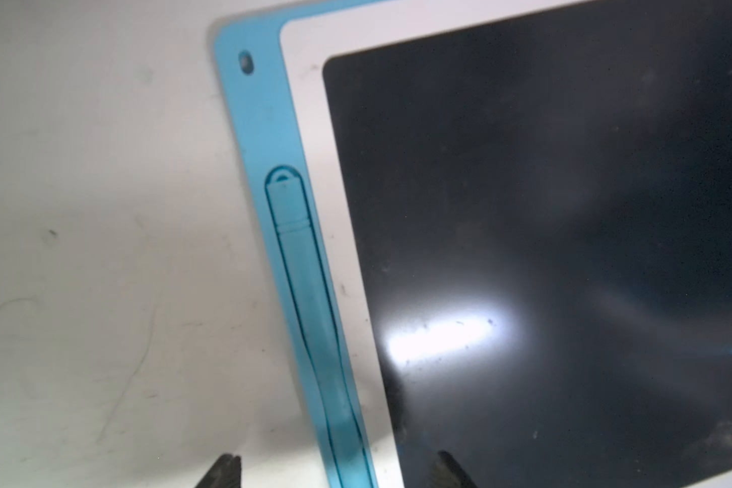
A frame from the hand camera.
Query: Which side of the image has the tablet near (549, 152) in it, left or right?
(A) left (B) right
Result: (B)
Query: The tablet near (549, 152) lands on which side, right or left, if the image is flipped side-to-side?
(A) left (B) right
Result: (A)
